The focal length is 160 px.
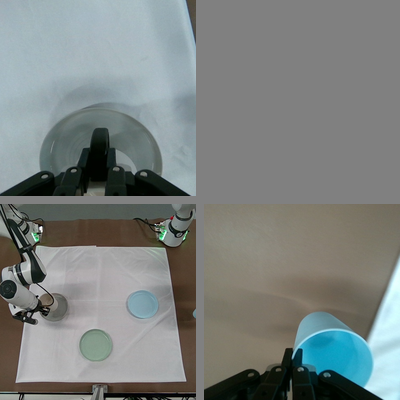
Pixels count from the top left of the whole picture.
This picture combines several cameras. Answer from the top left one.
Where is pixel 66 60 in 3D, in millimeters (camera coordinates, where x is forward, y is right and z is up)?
(235, -45, 53)

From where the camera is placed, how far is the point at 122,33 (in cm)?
21.7

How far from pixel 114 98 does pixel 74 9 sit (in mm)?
132

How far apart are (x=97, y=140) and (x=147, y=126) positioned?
0.114 metres

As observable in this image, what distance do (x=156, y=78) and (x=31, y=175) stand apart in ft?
0.829

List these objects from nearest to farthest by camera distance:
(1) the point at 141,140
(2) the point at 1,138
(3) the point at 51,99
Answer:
(1) the point at 141,140, (3) the point at 51,99, (2) the point at 1,138

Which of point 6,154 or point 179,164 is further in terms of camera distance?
point 6,154

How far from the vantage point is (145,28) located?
0.212 metres

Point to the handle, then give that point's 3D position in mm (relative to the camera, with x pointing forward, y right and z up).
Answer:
[99,144], at (144, 2, -41)

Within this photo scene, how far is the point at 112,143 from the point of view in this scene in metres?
0.225

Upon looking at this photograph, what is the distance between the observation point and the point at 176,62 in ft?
0.701

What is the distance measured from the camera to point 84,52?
229 millimetres

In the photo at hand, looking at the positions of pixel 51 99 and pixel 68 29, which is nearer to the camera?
pixel 68 29

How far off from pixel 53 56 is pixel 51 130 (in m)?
0.105

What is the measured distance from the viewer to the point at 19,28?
0.774 ft

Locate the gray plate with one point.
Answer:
(64, 141)

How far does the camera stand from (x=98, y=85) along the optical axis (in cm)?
23.5

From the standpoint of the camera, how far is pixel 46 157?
230 mm

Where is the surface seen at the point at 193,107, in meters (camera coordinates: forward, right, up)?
(0.221, 0.135, -0.013)
